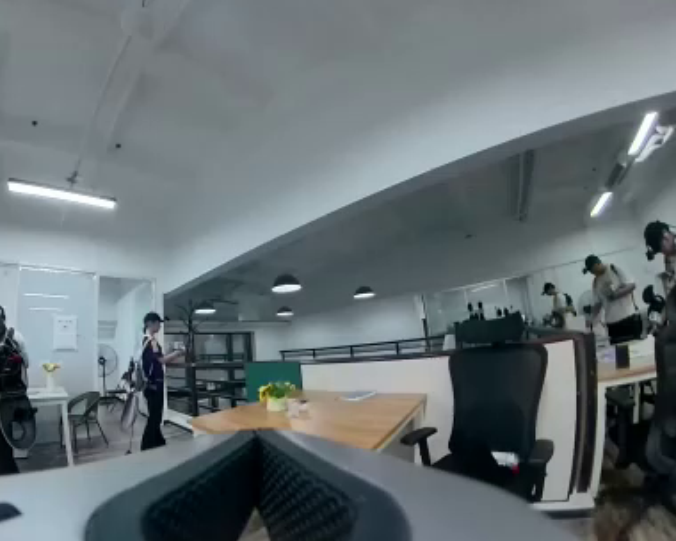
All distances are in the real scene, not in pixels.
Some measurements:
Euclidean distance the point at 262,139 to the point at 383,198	1.65m
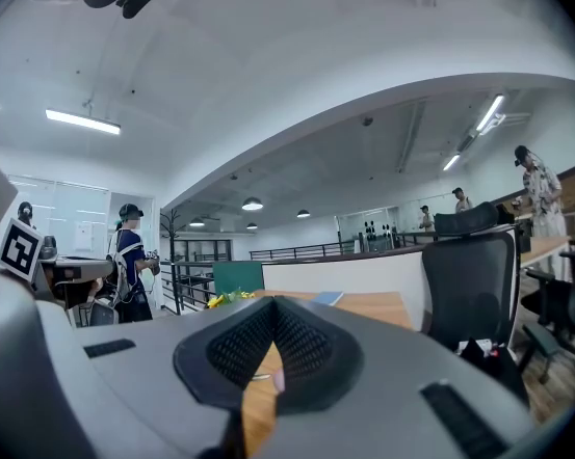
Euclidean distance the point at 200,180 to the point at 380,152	4.50m
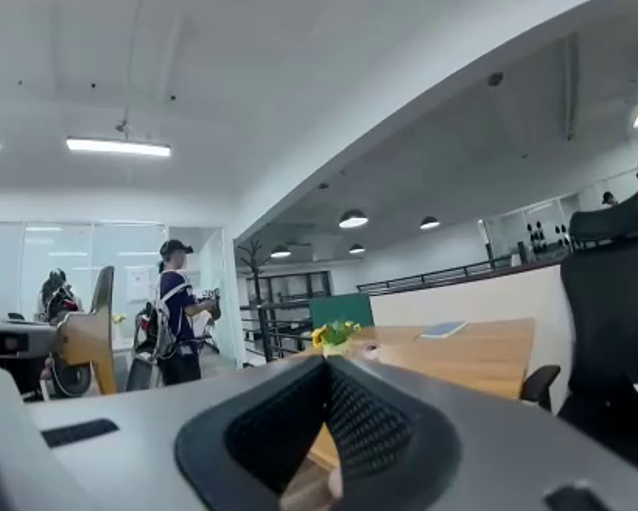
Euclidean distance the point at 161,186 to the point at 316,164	2.90m
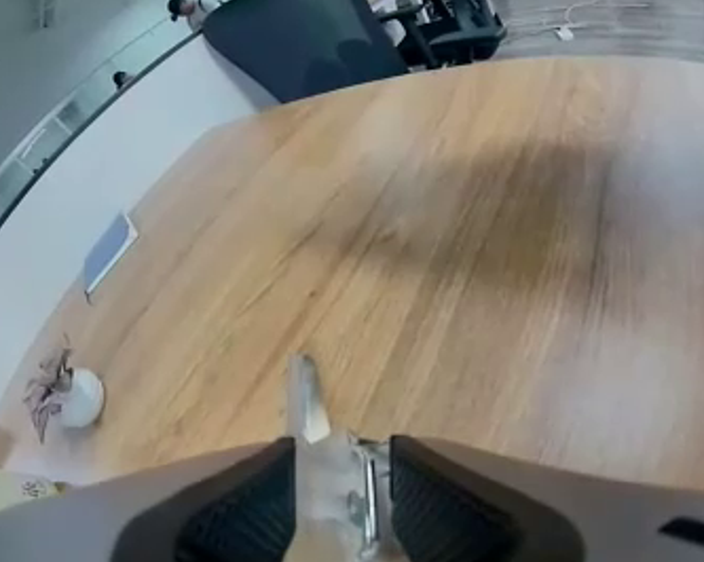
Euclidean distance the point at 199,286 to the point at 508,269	0.28m
